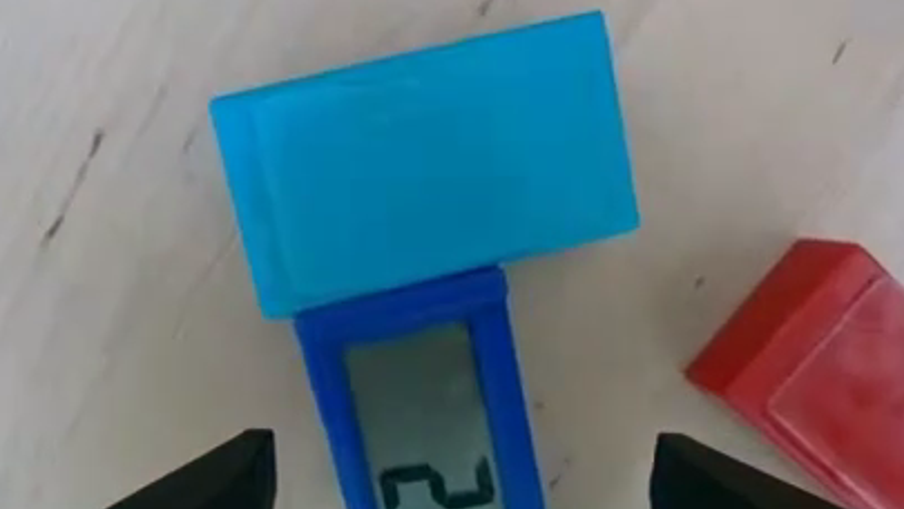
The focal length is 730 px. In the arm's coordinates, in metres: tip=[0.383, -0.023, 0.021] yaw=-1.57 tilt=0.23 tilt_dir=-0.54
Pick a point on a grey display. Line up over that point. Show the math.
Grey display: at (431, 474)
Where the gripper would land: (441, 432)
Error right in the image ~ -0.002 m
Error up in the image ~ -0.007 m
Image right, in the arm's axes = (cos(yaw), sin(yaw)) = (cos(-1.57), sin(-1.57)) = (0.001, -1.000)
Image up, in the arm's axes = (-sin(yaw), cos(yaw)) = (1.000, 0.001)
Move = error right * image right + error up * image up = -0.002 * (0.001, -1.000) + (-0.007) * (1.000, 0.001) = (-0.007, 0.002) m
New position = tip + move = (0.383, -0.023) + (-0.007, 0.002) = (0.376, -0.021) m
Distance to move = sqrt((-0.007)**2 + 0.002**2) = 0.007 m
Lined up before moving (within 0.02 m)? 0.007 < 0.02, so yes
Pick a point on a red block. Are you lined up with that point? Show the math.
Red block: at (880, 394)
Where the gripper would land: (441, 432)
Error right in the image ~ 0.078 m
Error up in the image ~ 0.006 m
Image right, in the arm's axes = (cos(yaw), sin(yaw)) = (cos(-1.57), sin(-1.57)) = (0.001, -1.000)
Image up, in the arm's axes = (-sin(yaw), cos(yaw)) = (1.000, 0.001)
Move = error right * image right + error up * image up = 0.078 * (0.001, -1.000) + 0.006 * (1.000, 0.001) = (0.006, -0.078) m
New position = tip + move = (0.383, -0.023) + (0.006, -0.078) = (0.389, -0.101) m
Distance to move = sqrt(0.006**2 + (-0.078)**2) = 0.078 m
Lined up (within 0.02 m)? 0.078 >= 0.02, so no
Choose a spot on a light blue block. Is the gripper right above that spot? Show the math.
Light blue block: at (427, 157)
Where the gripper would land: (441, 432)
Error right in the image ~ -0.004 m
Error up in the image ~ 0.046 m
Image right, in the arm's axes = (cos(yaw), sin(yaw)) = (cos(-1.57), sin(-1.57)) = (0.001, -1.000)
Image up, in the arm's axes = (-sin(yaw), cos(yaw)) = (1.000, 0.001)
Move = error right * image right + error up * image up = -0.004 * (0.001, -1.000) + 0.046 * (1.000, 0.001) = (0.046, 0.004) m
New position = tip + move = (0.383, -0.023) + (0.046, 0.004) = (0.429, -0.019) m
Distance to move = sqrt(0.046**2 + 0.004**2) = 0.046 m
Lined up (within 0.02 m)? 0.046 >= 0.02, so no
